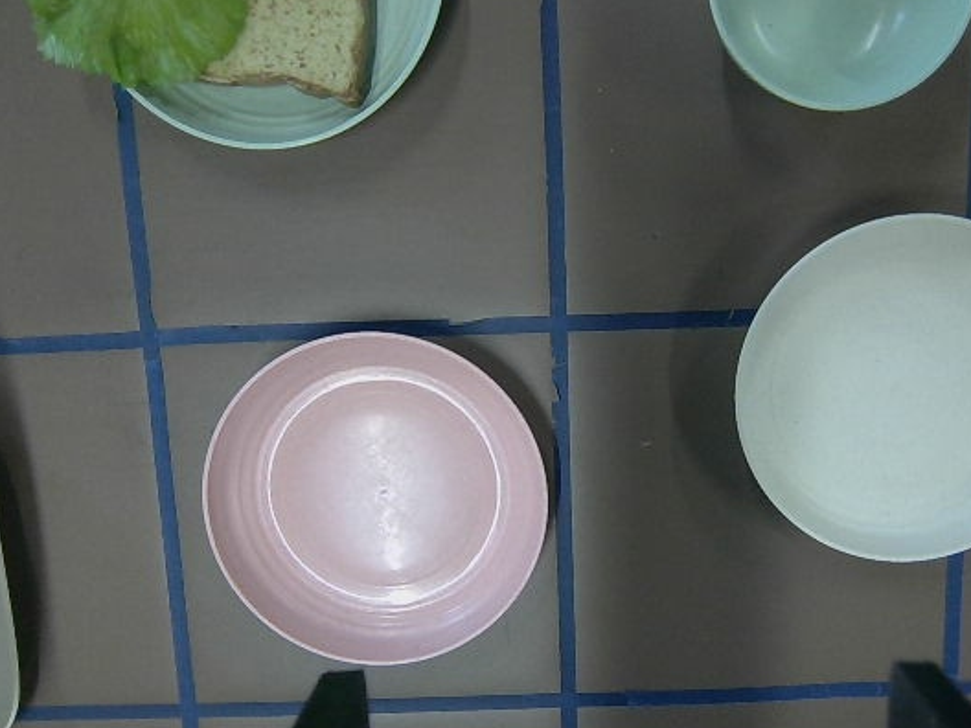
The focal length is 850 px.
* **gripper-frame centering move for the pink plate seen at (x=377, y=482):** 121 mm to the left, then 42 mm down
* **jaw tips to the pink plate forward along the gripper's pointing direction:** 354 mm
